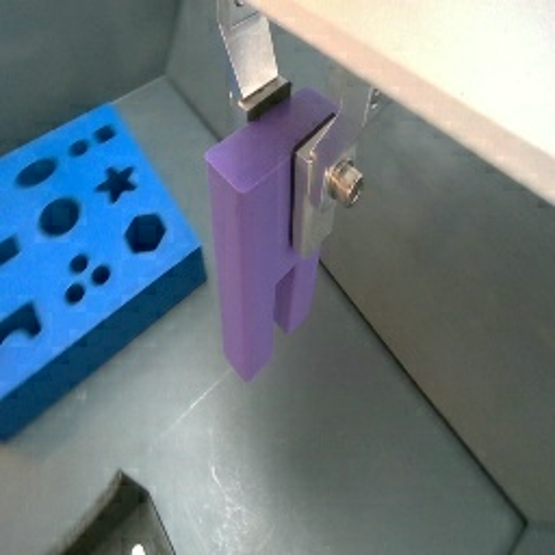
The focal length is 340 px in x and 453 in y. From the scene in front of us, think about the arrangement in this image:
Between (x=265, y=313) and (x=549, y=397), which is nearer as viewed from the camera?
(x=265, y=313)

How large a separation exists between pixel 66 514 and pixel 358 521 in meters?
0.255

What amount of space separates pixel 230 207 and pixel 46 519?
30.3 centimetres

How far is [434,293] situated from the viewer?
329mm

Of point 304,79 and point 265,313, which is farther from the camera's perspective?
point 304,79

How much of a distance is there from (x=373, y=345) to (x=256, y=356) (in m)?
0.225

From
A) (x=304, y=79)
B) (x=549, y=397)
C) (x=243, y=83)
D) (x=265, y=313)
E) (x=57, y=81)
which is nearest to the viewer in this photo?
(x=243, y=83)

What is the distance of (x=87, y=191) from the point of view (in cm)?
38.1

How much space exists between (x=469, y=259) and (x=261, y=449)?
235 mm

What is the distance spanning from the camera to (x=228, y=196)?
0.118 metres

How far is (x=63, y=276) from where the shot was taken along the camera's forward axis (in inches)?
13.11

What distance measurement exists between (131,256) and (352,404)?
251 mm

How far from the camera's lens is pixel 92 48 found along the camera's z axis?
48.2 centimetres

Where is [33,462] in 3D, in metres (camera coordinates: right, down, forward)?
(-0.218, 0.128, 0.308)

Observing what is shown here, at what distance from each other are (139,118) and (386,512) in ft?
1.652

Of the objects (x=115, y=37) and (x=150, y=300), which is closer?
(x=150, y=300)

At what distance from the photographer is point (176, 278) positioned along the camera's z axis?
35.6 centimetres

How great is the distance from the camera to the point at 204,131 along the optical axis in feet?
1.654

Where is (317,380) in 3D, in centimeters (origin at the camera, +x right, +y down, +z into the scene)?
(4.8, 8.0, 34.8)

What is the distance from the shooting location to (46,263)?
0.339m

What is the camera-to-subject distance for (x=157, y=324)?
14.56 inches

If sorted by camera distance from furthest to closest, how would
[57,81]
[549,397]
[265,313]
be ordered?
[57,81] → [549,397] → [265,313]

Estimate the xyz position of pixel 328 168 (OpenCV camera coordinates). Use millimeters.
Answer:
(20, -28, 117)
